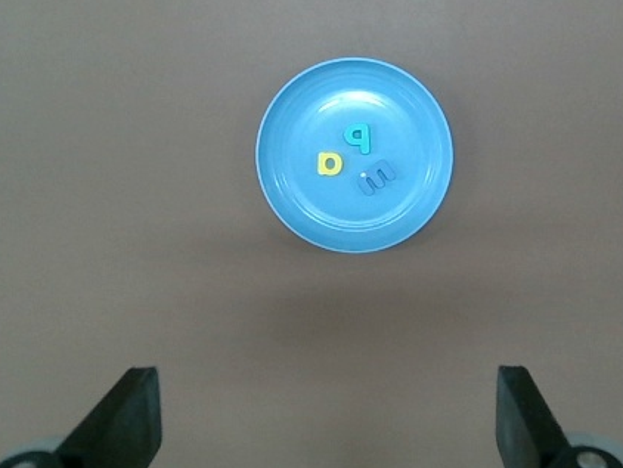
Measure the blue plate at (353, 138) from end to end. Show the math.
True span ≈ 19.7 cm
Opposite edges: (285, 86), (423, 224)
Span in pixels = √((423 - 285)² + (224 - 86)²) = 195 px
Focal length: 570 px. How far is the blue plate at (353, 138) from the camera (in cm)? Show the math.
Depth = focal length · true span / span in pixels = 570 · 19.7 / 195 = 57.6 cm
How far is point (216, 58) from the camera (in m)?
0.591
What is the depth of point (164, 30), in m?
0.588
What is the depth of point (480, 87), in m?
0.593
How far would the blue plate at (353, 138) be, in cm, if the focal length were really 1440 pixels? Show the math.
Depth = focal length · true span / span in pixels = 1440 · 19.7 / 195 = 145.5 cm
